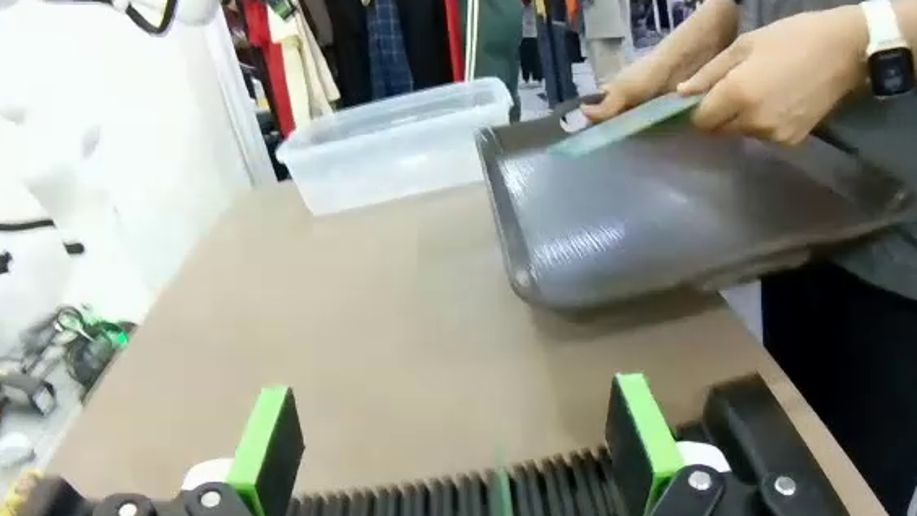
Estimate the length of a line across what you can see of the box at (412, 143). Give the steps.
Real span ≈ 28.9 cm
Edges: (290, 170), (502, 124)
Apparent span = sqrt((502 - 290)^2 + (170 - 124)^2) = 217 px
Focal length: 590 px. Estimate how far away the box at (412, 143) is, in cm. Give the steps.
Depth = focal length * real span / apparent span = 590 * 28.9 / 217 = 78.6 cm
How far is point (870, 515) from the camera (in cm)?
22.0
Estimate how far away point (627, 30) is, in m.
3.070
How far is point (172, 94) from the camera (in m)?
1.832
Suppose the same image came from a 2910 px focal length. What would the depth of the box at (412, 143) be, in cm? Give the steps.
Depth = focal length * real span / apparent span = 2910 * 28.9 / 217 = 387.6 cm
